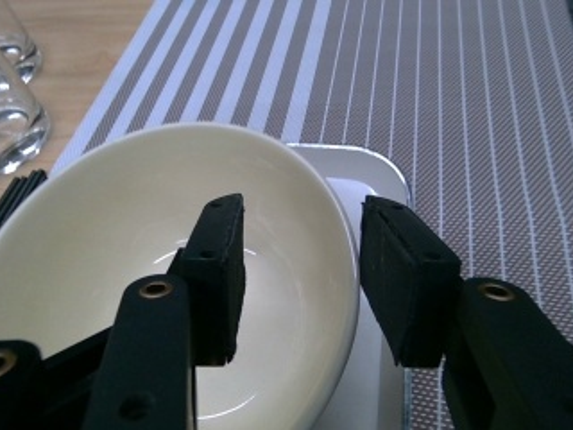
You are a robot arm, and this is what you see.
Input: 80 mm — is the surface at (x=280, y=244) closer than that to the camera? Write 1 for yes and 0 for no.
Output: 0
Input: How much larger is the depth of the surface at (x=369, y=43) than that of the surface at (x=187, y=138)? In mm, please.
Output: About 117 mm.
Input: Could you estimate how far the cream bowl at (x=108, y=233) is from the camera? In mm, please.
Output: Around 154 mm.
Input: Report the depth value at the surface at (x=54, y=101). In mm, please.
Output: Its depth is about 272 mm.
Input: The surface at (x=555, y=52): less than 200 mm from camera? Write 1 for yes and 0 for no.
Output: 0
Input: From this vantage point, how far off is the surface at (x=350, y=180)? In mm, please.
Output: 200 mm, roughly.
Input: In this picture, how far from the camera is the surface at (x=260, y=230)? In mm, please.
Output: Somewhere near 162 mm.
